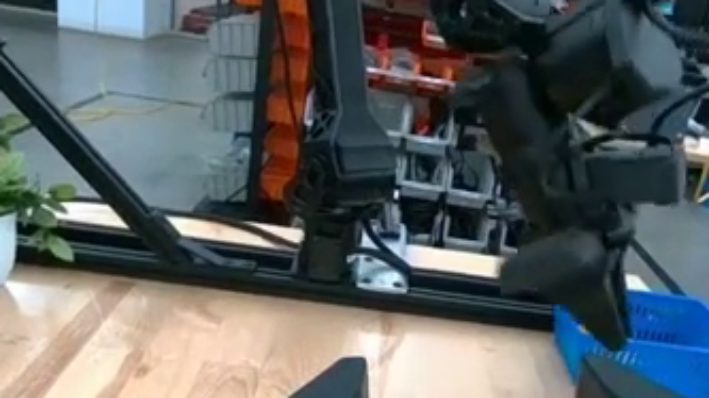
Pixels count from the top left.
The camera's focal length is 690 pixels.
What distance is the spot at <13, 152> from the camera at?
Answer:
61 centimeters
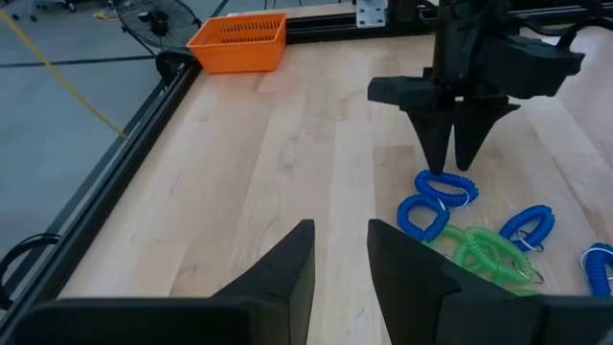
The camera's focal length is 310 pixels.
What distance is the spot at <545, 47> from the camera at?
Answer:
23 centimeters
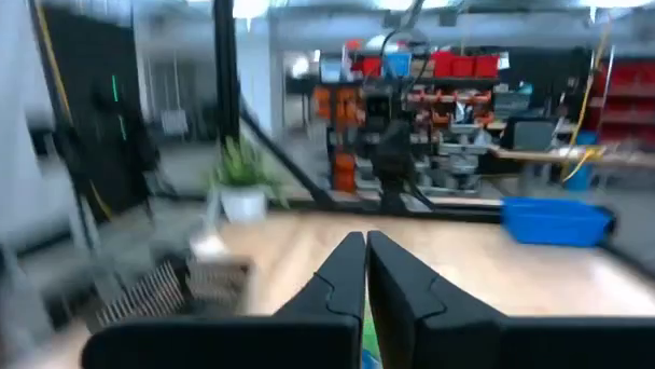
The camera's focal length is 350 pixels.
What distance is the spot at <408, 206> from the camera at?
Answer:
75 centimeters
